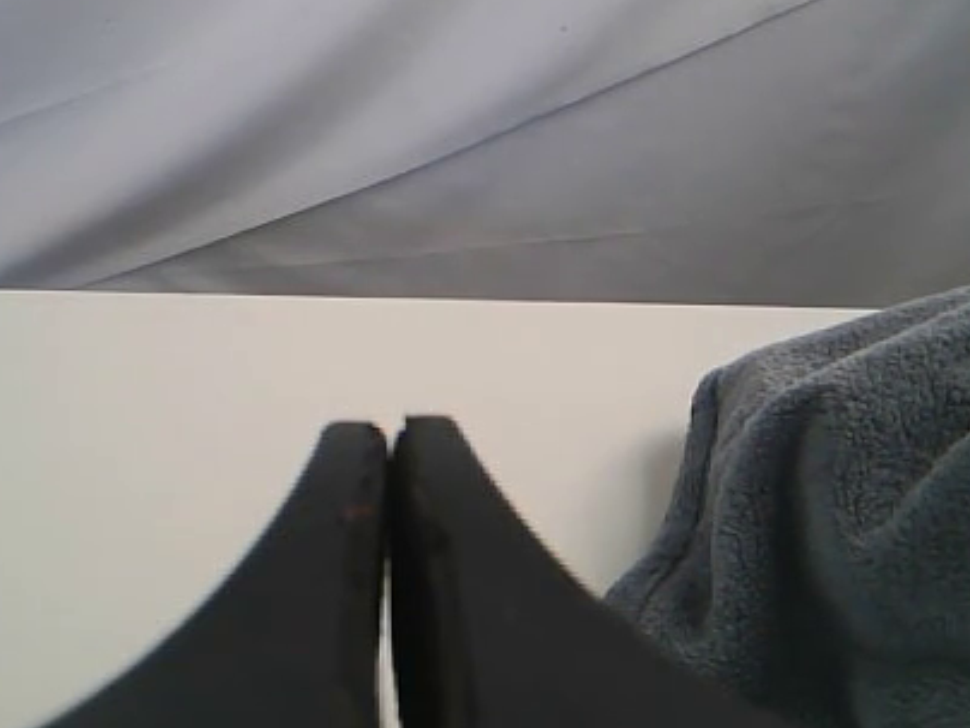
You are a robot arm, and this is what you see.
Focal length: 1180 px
the towel at (927,532) L/R of the gripper:
right
fingertip approach offset of the towel at (927,532):
8.3 cm
